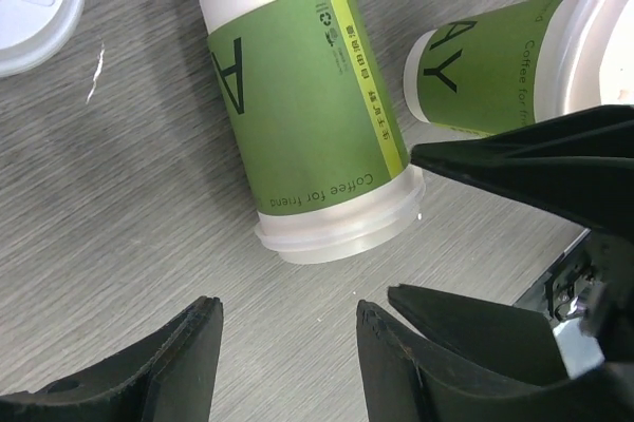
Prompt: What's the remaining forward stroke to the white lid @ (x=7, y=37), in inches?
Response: About 2.8 inches.

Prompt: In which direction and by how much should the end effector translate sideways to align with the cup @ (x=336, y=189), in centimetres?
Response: Right by 2.0 centimetres.

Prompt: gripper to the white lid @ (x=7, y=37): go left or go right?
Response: Left.

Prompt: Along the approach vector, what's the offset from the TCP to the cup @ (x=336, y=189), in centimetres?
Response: About 5.0 centimetres.

